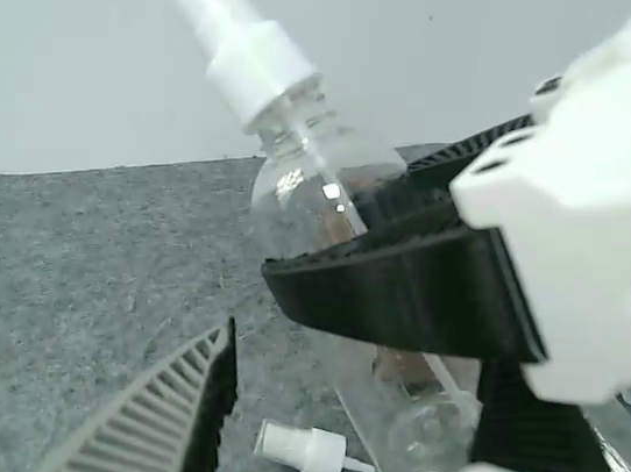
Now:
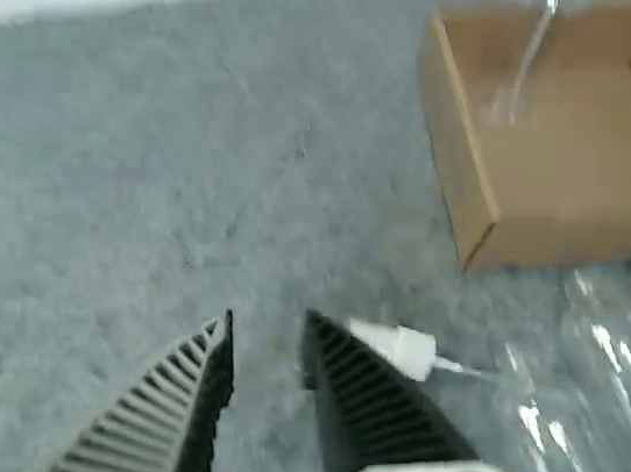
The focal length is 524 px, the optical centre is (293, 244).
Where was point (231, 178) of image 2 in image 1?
[154, 304]
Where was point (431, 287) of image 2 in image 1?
[340, 397]
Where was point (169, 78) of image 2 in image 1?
[103, 224]
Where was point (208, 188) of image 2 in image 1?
[132, 313]
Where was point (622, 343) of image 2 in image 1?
hidden
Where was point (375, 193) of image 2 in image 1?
[288, 317]
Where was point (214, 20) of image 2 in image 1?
[149, 184]
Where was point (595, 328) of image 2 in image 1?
hidden
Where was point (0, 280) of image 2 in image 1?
out of view
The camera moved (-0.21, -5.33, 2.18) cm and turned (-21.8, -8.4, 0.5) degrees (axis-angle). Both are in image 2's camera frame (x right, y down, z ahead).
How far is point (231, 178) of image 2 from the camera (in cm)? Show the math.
In image 1: (154, 304)
Lens distortion: small
Corrected for the turn = (154, 304) rotated by (21.8, 8.4, -0.5) degrees = (231, 103)
Parallax in y = 103 - 178 = -75 px
Pixels from centre = 103 - 244 = -141 px
Depth = (focal length * move down - pixels from centre * move ahead) / parallax = (524 * (-5.33) - (-141) * 2.18) / (-75) = (-2792.92 - (-307.38)) / (-75) = -2485.54 / (-75) = 33.1 cm
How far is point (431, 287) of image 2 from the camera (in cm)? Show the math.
In image 1: (340, 397)
Lens distortion: small
Corrected for the turn = (340, 397) rotated by (21.8, 8.4, -0.5) degrees = (417, 193)
Parallax in y = 193 - 287 = -94 px
Pixels from centre = 193 - 244 = -51 px
Depth = (focal length * move down - pixels from centre * move ahead) / parallax = (524 * (-5.33) - (-51) * 2.18) / (-94) = (-2792.92 - (-111.18)) / (-94) = -2681.74 / (-94) = 28.5 cm
